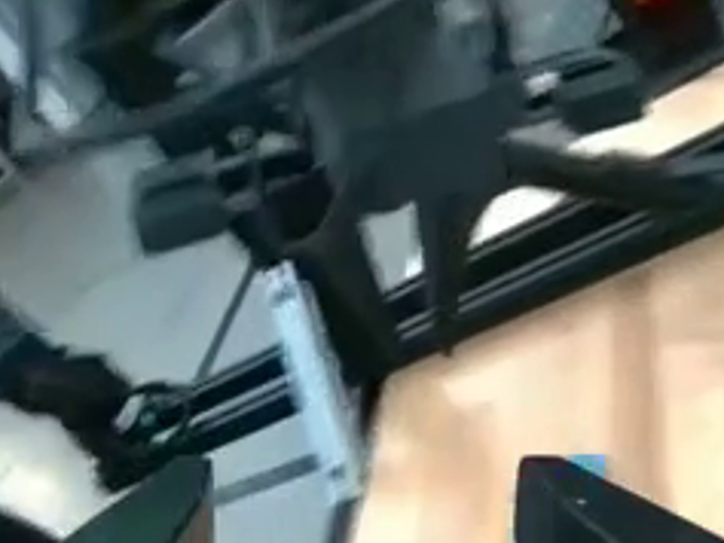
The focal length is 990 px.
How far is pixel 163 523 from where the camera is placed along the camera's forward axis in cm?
8.3

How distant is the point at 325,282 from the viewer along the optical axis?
2.075 ft

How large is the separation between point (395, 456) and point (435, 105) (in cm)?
34.5

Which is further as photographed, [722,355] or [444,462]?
[444,462]

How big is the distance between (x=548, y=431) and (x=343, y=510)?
0.136 metres

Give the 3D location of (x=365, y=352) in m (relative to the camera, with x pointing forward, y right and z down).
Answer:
(0.657, 0.001, 0.054)

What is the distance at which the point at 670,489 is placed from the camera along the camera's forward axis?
442 mm

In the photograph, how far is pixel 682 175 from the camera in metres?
0.553

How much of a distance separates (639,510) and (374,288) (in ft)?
1.859

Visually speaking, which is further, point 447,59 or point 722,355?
point 722,355

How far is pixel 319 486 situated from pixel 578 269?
207 millimetres

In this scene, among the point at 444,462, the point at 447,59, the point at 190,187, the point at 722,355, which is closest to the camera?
the point at 447,59

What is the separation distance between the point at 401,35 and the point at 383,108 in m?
0.033

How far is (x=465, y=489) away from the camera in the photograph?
1.728 ft

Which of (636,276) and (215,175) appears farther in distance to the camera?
(636,276)

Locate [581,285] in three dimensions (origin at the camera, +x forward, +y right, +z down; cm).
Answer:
(60.3, 12.9, 0.9)

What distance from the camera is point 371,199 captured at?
0.979 feet

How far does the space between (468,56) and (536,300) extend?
0.339 meters

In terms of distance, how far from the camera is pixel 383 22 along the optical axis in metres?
0.313

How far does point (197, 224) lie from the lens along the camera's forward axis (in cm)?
33.5

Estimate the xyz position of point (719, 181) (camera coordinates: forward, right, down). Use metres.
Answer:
(0.551, 0.190, -0.047)

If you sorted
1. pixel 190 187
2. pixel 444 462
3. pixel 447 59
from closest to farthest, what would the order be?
pixel 447 59 < pixel 190 187 < pixel 444 462

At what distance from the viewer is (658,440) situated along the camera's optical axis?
47.0cm
